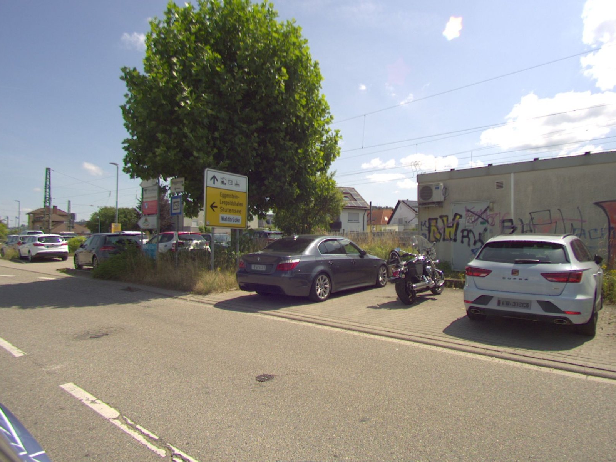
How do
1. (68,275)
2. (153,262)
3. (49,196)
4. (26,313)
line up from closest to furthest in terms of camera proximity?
(26,313)
(153,262)
(68,275)
(49,196)

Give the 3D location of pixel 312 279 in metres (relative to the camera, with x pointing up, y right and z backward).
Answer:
(-0.97, 0.10, -7.86)

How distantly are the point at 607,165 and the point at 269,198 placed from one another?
35.6ft

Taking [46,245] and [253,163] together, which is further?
[46,245]

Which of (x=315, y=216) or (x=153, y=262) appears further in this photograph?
(x=315, y=216)

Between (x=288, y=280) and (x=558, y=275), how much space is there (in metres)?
4.43

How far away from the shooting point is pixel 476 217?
478 inches

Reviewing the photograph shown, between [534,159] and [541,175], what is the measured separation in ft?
1.60

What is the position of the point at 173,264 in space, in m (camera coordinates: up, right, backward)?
(-1.05, -4.32, -12.38)

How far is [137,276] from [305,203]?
5874mm

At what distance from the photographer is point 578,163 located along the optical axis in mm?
10327

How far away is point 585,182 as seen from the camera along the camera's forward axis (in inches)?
403

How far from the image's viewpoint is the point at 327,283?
834 cm

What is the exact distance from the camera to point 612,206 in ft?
32.3

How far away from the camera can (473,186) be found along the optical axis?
12.2 meters

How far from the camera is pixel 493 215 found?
1177 centimetres

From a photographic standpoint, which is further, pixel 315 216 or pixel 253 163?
pixel 315 216

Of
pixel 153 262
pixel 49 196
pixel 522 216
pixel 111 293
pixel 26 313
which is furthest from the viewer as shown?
pixel 49 196

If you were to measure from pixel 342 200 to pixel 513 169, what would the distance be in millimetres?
7976

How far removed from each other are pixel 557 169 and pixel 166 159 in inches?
422

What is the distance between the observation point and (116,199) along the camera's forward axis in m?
28.5

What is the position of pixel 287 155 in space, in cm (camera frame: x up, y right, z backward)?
(225, -64, -1174)

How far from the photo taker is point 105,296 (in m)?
9.53
